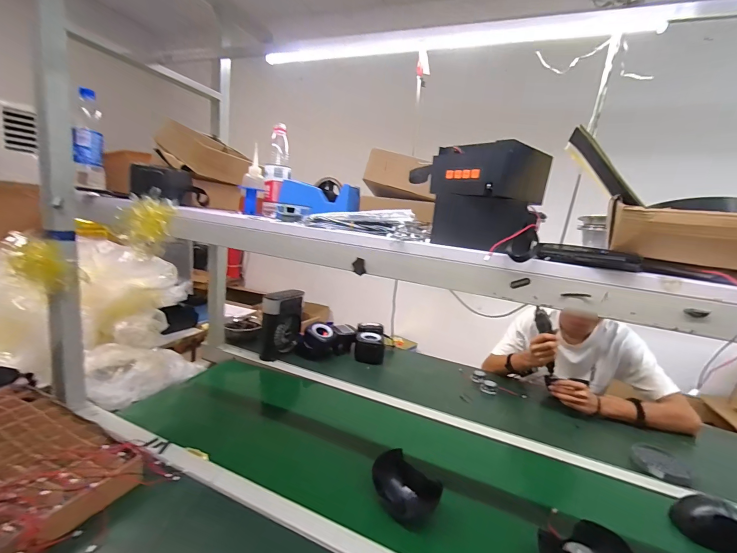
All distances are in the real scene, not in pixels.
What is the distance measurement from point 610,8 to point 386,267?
945 millimetres

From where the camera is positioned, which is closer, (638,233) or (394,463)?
(638,233)

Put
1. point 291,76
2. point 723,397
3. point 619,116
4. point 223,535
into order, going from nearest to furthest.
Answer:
point 223,535
point 619,116
point 291,76
point 723,397

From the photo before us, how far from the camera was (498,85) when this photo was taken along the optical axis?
97.7 centimetres

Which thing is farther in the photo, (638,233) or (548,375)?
(548,375)

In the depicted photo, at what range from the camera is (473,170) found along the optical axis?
45.1 centimetres

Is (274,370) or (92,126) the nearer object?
(92,126)

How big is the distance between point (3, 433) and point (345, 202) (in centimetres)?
85.9

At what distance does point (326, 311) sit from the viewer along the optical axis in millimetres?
2789

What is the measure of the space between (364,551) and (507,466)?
79.3 cm

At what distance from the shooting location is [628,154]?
105.8 centimetres

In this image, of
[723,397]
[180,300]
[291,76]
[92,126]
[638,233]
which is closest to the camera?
[638,233]

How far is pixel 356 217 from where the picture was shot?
22.07 inches

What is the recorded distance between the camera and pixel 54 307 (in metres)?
0.770

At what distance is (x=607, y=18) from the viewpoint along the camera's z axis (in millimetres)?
834

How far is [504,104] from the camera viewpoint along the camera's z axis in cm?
98.6

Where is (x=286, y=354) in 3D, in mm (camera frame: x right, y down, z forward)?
(-306, 293, 1242)

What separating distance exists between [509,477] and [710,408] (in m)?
1.701

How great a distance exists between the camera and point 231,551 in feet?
1.565

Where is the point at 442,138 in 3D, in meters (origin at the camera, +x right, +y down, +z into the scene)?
(0.236, -0.440, 1.061)

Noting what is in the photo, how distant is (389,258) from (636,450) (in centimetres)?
89.9

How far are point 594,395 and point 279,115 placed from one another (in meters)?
1.387

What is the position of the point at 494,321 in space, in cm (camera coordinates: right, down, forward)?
(92.8, 33.0, 245.2)
